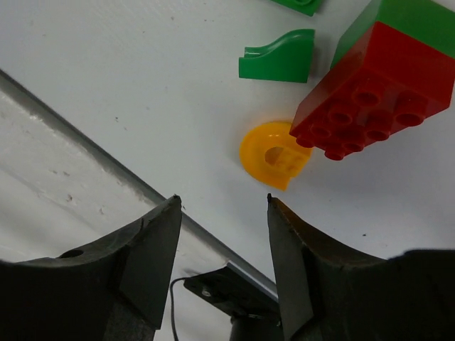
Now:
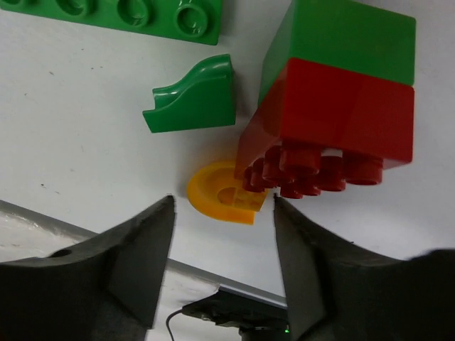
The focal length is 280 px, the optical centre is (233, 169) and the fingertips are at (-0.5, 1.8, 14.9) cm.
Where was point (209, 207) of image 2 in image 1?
[253, 165]
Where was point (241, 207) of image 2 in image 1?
[280, 170]
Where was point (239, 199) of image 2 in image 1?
[282, 161]
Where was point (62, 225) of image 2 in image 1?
[114, 164]
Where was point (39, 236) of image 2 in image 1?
[91, 169]
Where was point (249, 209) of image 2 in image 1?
[287, 173]
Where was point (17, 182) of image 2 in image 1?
[96, 112]
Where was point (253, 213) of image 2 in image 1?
[288, 178]
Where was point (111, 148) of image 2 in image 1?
[191, 94]
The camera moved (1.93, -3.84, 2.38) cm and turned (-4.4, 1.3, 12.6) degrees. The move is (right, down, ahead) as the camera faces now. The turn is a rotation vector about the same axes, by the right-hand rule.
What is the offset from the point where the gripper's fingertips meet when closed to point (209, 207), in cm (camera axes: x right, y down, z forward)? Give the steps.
Same point in image 1: (253, 165)
Lens distortion: small
Corrected for the turn = (253, 165) rotated by (4.4, -1.3, -12.6) degrees = (243, 140)
Shift in y = 140 - 207 = -67 px
Pixels from centre = 140 - 169 = -29 px
Depth = (focal length * move down - pixels from centre * move ahead) / shift = (280 * (-3.84) - (-29) * 2.38) / (-67) = (-1075.2 - (-69.02)) / (-67) = -1006.18 / (-67) = 15.0 cm
Right of the camera = (x - centre x) * depth / focal length = (209 - 233) * 15.0 / 280 = -1.3 cm
Down from the camera = (y - centre y) * depth / focal length = (207 - 169) * 15.0 / 280 = 2.0 cm
Offset = (right, down, depth) - fingertips = (-1.3, 2.0, 15.0) - (-0.5, 1.8, 14.9) = (-0.8, 0.2, 0.1) cm
If I closed now, would that point be between the fingertips? yes
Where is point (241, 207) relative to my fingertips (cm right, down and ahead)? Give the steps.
Same point in image 1: (280, 170)
Lens distortion: small
Corrected for the turn = (280, 170) rotated by (4.4, -1.3, -12.6) degrees = (270, 139)
Shift in y = 139 - 207 = -68 px
Pixels from centre = 139 - 169 = -30 px
Depth = (focal length * move down - pixels from centre * move ahead) / shift = (280 * (-3.84) - (-30) * 2.38) / (-68) = (-1075.2 - (-71.4)) / (-68) = -1003.8 / (-68) = 14.8 cm
Right of the camera = (x - centre x) * depth / focal length = (241 - 233) * 14.8 / 280 = 0.4 cm
Down from the camera = (y - centre y) * depth / focal length = (207 - 169) * 14.8 / 280 = 2.0 cm
Offset = (right, down, depth) - fingertips = (0.4, 2.0, 14.8) - (-0.5, 1.8, 14.9) = (0.9, 0.2, -0.1) cm
If I closed now, would that point be between the fingertips? yes
